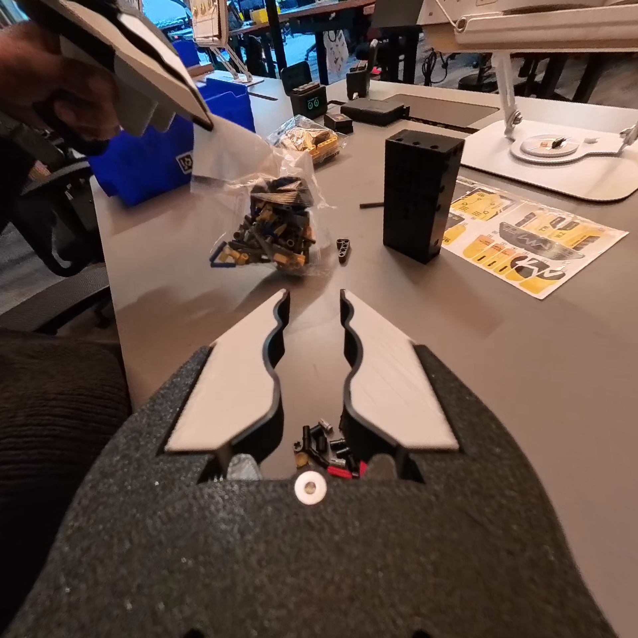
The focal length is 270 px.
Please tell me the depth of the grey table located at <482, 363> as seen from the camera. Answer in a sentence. The range from the camera to the grey table located at <482, 363> is 19.8cm.
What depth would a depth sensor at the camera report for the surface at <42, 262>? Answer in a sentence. In camera coordinates, the surface at <42, 262> has a depth of 190.7cm.
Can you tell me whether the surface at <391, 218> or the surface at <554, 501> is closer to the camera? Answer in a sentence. In the comparison between the surface at <391, 218> and the surface at <554, 501>, the closer to the camera is the surface at <554, 501>.
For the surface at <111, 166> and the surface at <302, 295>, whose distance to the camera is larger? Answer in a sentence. When the surface at <111, 166> and the surface at <302, 295> are compared by camera distance, the farther is the surface at <111, 166>.
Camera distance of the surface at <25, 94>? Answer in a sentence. Measured from the camera, the surface at <25, 94> is 21.3cm away.
